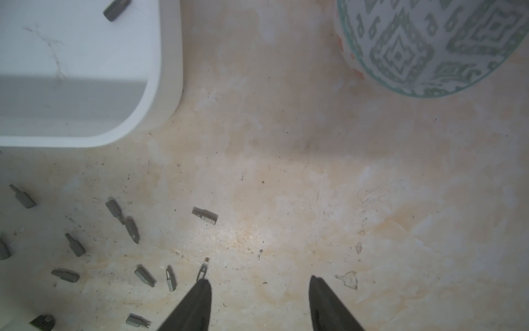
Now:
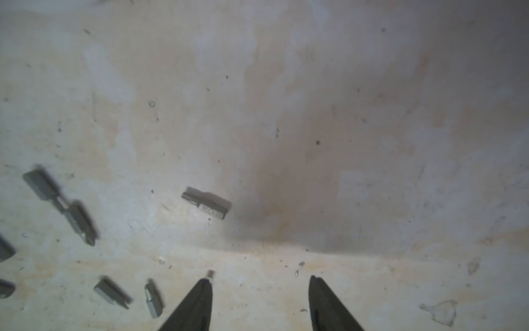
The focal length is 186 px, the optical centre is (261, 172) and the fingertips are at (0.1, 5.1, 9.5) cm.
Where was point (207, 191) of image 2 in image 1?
[205, 208]
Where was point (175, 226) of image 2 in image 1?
[187, 230]
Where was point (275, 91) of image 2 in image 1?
[240, 158]
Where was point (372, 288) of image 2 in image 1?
[304, 265]
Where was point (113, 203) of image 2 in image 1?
[152, 217]
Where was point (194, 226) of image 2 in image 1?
[198, 230]
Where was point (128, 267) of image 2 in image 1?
[156, 258]
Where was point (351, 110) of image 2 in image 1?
[277, 166]
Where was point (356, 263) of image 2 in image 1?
[293, 249]
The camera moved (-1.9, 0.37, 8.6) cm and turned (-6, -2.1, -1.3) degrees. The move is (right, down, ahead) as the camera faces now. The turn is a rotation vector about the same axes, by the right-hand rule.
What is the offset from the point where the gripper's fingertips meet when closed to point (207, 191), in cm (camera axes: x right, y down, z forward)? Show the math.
Match in image 1: (205, 208)
Lens distortion: small
Without the rotation = (205, 208) rotated by (6, 2.1, 1.3) degrees = (213, 187)
Disparity in x = 213 − 207 = 6 px, too small to triangulate
Depth by eye ≈ 9.8 cm
Right of the camera = (x − centre x) × depth ÷ focal length = (207 − 261) × 9.8 ÷ 186 = -2.8 cm
Down from the camera = (y − centre y) × depth ÷ focal length = (191 − 172) × 9.8 ÷ 186 = 1.0 cm
From the fingertips = (right, down, depth) − fingertips = (-2.8, 1.0, 9.8) − (0.1, 5.1, 9.5) = (-2.9, -4.1, 0.3) cm
Would closing now pinch that exact spot? no
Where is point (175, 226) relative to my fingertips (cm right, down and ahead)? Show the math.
Match in image 1: (187, 230)
Lens distortion: small
Without the rotation = (187, 230) rotated by (6, 2.1, 1.3) degrees = (196, 207)
Disparity in x = 196 − 175 = 21 px
Pixels from centre = 196 − 261 = -65 px
Depth = (focal length × move right − pixels from centre × move ahead) ÷ disparity = (186 × (-1.9) − (-65) × 8.6) ÷ 21 = (-353.4 − (-559)) ÷ 21 = 205.6 ÷ 21 = 9.8 cm
Right of the camera ≈ -4.5 cm
Down from the camera ≈ 2.7 cm
From the fingertips = (right, down, depth) − fingertips = (-4.5, 2.7, 9.8) − (0.1, 5.1, 9.5) = (-4.6, -2.4, 0.3) cm
Would closing now pinch that exact spot? no
